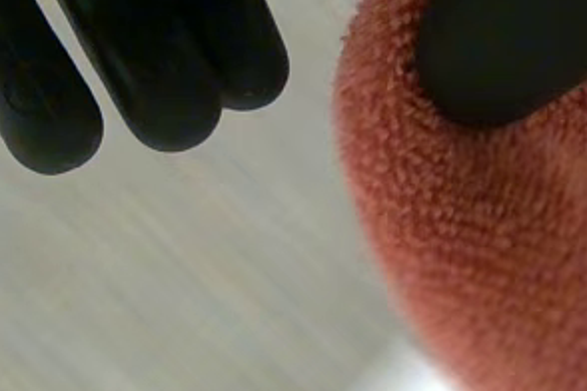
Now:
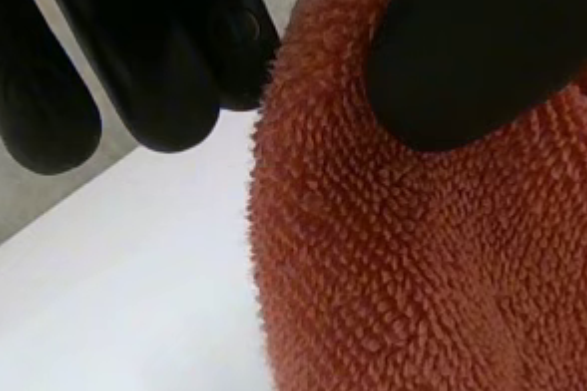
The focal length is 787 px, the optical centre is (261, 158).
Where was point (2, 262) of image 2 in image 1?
out of view
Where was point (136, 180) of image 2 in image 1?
out of view
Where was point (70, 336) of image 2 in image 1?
out of view
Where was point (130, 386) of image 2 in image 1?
out of view
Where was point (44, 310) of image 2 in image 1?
out of view
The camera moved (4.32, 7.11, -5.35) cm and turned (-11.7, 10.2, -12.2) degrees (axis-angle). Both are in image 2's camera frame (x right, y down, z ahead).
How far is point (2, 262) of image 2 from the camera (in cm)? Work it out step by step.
Match in image 1: out of view, so can't triangulate
Estimated depth ≈ 63.4 cm
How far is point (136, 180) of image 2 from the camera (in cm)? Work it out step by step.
Match in image 1: out of view, so can't triangulate
Estimated depth ≈ 61.6 cm
